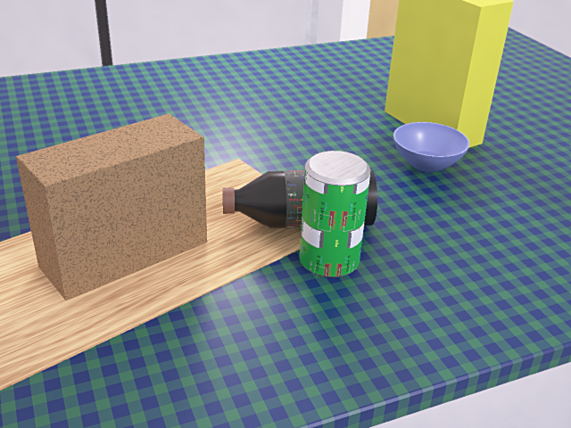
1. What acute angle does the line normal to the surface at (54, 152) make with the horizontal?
90°
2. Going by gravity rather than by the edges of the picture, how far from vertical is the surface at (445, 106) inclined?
0°
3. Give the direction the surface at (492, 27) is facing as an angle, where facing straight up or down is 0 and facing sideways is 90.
90°
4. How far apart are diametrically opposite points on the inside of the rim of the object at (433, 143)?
98 mm
